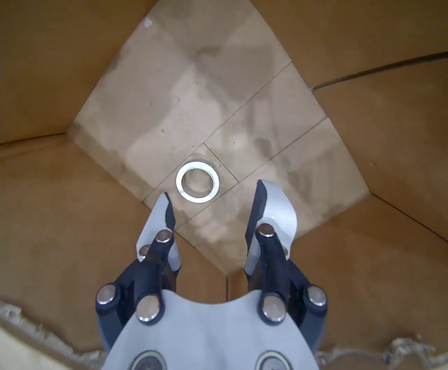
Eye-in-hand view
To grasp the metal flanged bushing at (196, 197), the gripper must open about 5.1 cm.
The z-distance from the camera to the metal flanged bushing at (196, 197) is 20.7 cm.
